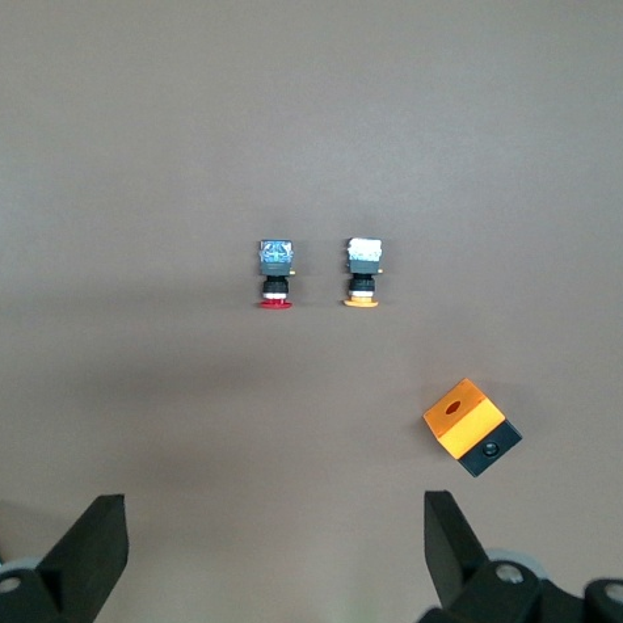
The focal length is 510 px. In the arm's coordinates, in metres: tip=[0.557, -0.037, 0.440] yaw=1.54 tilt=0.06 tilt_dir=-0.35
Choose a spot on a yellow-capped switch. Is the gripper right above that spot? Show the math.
Yellow-capped switch: at (470, 426)
Spot straight below the gripper: (302, 304)
Error right in the picture ≈ 0.182 m
Error up in the picture ≈ -0.125 m
Picture right, in the arm's axes = (cos(yaw), sin(yaw)) = (cos(1.54), sin(1.54)) = (0.031, 1.000)
Picture up, in the arm's axes = (-sin(yaw), cos(yaw)) = (-1.000, 0.031)
Move = error right * picture right + error up * picture up = 0.182 * (0.031, 1.000) + (-0.125) * (-1.000, 0.031) = (0.131, 0.178) m
New position = tip + move = (0.557, -0.037) + (0.131, 0.178) = (0.688, 0.141) m
Length of the move = sqrt(0.131^2 + 0.178^2) = 0.221 m
Lined up (within 0.02 m)? 0.221 >= 0.02, so no
